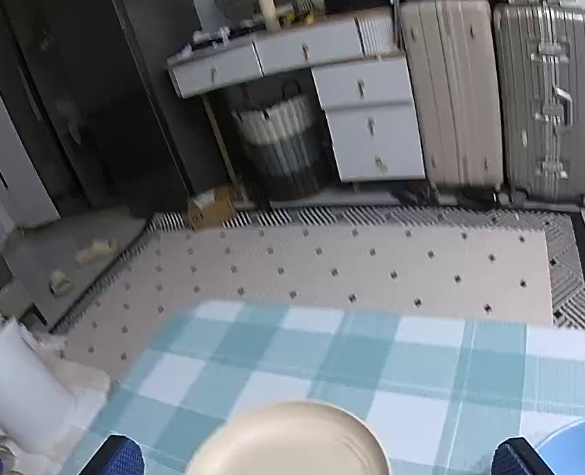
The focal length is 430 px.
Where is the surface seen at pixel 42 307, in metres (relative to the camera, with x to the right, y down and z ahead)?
(-1.345, 0.311, 1.980)

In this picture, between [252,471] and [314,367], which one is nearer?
[252,471]

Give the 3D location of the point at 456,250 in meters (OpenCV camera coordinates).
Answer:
(0.589, 0.034, 1.462)

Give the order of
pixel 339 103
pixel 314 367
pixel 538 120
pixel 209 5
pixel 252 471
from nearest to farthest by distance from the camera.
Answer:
1. pixel 252 471
2. pixel 314 367
3. pixel 538 120
4. pixel 339 103
5. pixel 209 5

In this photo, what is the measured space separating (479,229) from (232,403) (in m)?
1.318

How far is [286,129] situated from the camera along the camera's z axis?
6.282ft

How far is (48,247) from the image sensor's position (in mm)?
2709

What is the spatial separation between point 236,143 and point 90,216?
131.7 cm

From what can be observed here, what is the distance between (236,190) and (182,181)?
302mm

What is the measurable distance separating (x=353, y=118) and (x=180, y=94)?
0.868m

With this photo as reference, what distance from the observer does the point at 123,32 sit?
1832mm

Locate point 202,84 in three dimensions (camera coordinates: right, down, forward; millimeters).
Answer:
(-423, -732, 1892)

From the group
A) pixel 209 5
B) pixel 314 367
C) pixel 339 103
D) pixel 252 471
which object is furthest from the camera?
pixel 209 5

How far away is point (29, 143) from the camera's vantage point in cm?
272.3

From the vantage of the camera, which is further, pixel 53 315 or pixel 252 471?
pixel 53 315

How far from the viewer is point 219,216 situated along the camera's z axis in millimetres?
2119

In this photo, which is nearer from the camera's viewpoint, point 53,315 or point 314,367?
point 314,367

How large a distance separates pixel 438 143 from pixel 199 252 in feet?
3.768

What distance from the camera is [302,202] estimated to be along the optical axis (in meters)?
2.057

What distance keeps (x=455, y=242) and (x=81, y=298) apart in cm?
172.4

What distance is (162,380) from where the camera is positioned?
57.1cm

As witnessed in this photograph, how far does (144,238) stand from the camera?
2241 millimetres

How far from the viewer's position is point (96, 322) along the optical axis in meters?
1.713
